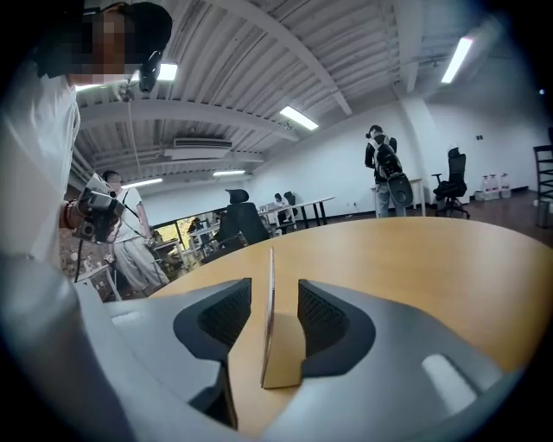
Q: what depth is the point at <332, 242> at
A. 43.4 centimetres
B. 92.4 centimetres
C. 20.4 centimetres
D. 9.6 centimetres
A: A
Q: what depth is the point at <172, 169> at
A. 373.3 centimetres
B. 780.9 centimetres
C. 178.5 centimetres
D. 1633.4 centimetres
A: A
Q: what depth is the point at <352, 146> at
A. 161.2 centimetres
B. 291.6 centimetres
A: B
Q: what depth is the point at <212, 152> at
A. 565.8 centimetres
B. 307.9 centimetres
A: B
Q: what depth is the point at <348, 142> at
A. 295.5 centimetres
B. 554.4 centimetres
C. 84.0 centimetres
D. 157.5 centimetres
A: A
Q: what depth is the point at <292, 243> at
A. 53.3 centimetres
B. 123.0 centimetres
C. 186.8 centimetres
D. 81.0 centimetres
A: A
